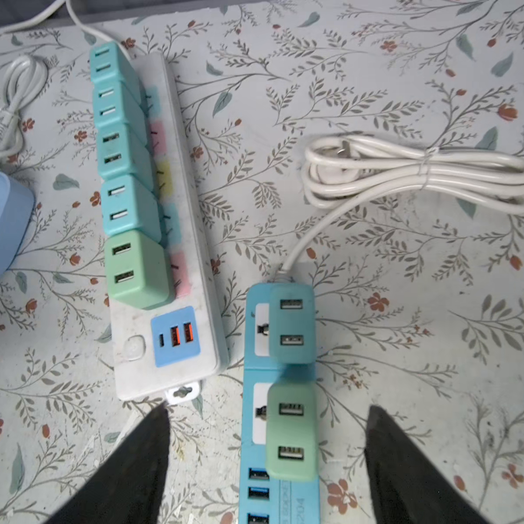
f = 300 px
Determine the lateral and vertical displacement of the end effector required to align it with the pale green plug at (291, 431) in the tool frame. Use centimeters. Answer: right by 1.3 cm, down by 5.3 cm
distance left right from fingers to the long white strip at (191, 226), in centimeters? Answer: left by 6.0 cm
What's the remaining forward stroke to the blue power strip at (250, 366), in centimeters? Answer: approximately 8.6 cm
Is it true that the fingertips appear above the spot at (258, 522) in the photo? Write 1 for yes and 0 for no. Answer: 1
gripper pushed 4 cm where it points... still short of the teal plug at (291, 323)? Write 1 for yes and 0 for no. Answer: 1
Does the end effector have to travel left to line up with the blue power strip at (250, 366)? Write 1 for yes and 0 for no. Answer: 1
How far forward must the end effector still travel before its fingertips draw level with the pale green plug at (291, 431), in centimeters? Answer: approximately 3.3 cm
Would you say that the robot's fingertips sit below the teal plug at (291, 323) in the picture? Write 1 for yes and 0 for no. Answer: 1
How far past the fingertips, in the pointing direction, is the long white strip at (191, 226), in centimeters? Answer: approximately 16.2 cm
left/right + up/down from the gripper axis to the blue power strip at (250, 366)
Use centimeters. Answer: left by 1.1 cm, down by 6.7 cm
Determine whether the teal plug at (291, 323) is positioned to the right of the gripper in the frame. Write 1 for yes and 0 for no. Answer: 1
